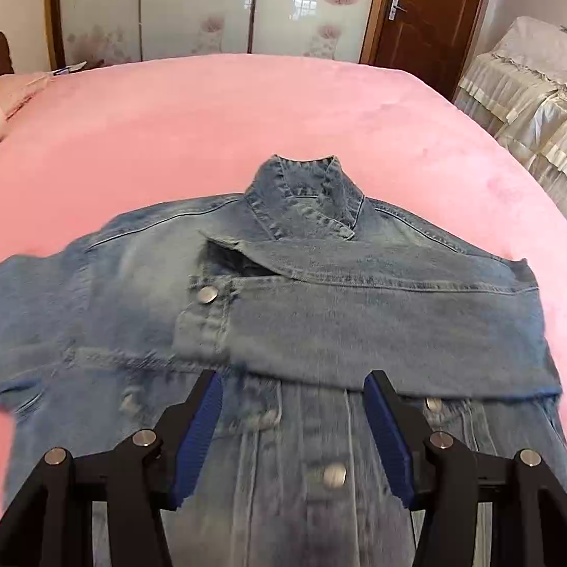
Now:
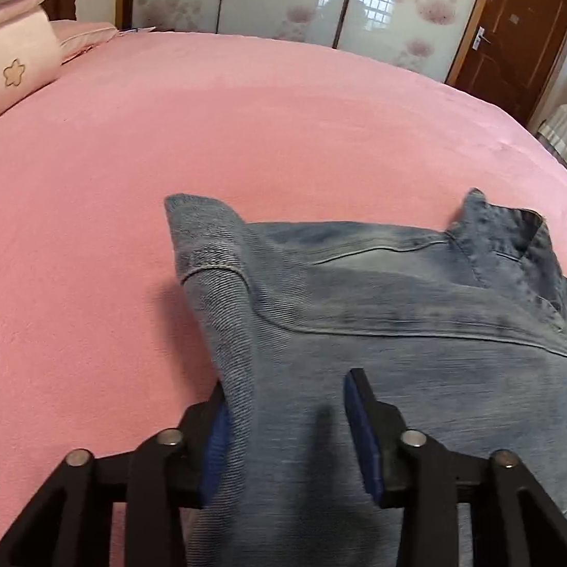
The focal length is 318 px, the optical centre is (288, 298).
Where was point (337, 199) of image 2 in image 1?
[169, 191]
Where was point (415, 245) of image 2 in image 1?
[212, 207]
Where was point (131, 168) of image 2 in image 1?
[56, 201]
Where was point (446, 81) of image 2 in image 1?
[357, 57]
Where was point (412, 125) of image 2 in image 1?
[268, 114]
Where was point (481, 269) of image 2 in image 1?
[267, 210]
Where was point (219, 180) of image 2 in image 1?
[102, 197]
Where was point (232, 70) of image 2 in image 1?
[132, 104]
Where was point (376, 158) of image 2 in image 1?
[213, 152]
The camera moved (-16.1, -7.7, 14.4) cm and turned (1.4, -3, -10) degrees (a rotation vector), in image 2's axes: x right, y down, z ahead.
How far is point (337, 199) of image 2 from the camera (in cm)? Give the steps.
In image 1: (169, 191)
Lens distortion: too large to triangulate
Depth by eye ≈ 27.0 cm
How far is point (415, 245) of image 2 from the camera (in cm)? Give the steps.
In image 1: (212, 207)
Lens distortion: too large to triangulate
Depth by eye ≈ 24.3 cm
